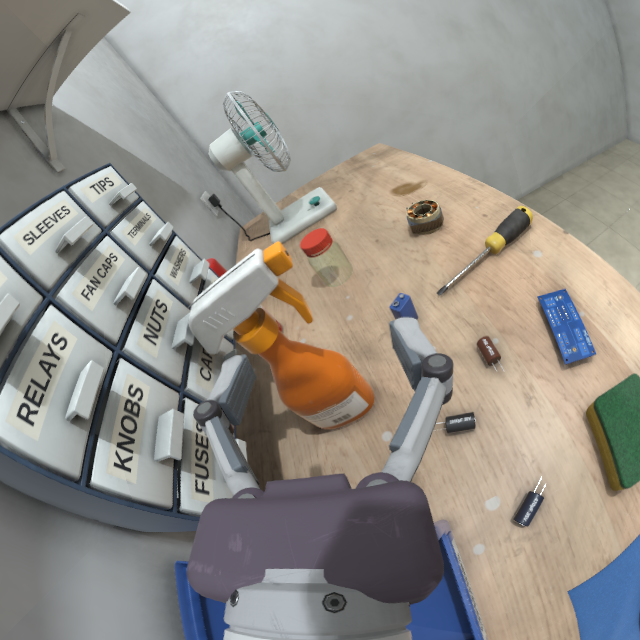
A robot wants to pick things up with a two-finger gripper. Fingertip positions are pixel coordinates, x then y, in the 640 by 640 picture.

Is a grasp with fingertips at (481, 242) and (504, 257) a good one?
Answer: Yes

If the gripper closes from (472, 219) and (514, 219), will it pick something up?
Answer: No

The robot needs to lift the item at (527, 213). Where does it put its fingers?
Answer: [[494, 226], [506, 262]]

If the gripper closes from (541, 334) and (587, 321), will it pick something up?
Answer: Yes

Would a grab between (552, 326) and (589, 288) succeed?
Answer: No

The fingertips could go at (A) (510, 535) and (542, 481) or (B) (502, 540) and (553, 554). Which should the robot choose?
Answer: A

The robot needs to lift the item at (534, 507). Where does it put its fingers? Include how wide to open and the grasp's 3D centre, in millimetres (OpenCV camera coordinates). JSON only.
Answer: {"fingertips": [[510, 501], [544, 516]], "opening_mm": 40, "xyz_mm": [186, 169, 154]}

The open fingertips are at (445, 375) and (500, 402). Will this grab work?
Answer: No

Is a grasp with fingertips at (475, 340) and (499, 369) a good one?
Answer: Yes

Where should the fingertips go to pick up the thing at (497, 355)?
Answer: [[473, 360], [503, 346]]

